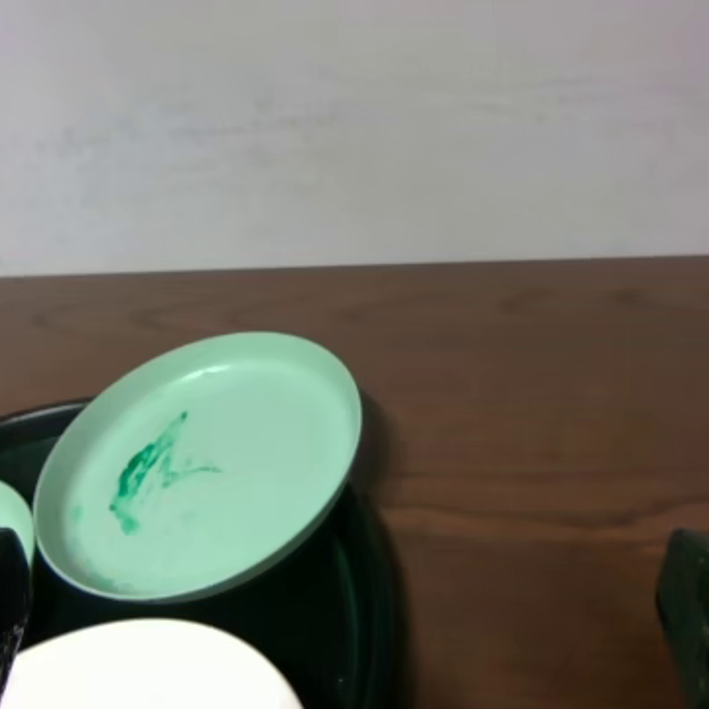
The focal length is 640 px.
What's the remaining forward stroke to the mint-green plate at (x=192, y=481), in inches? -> around 9 inches
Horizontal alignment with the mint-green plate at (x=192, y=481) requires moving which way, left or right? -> left
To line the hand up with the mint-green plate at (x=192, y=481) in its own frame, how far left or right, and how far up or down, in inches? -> 3 inches to the left, then 6 inches down
